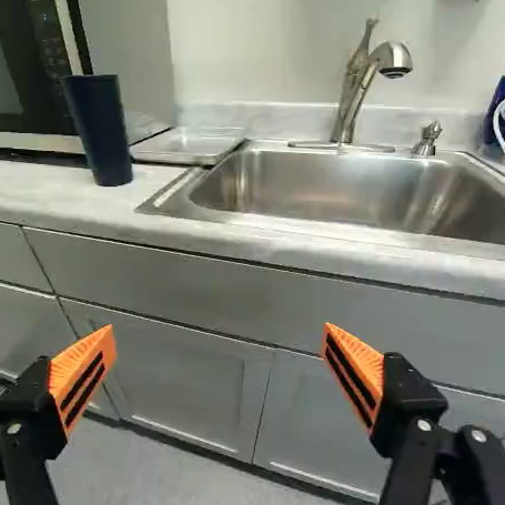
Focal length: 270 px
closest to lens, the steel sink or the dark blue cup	dark blue cup
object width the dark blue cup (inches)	3.2
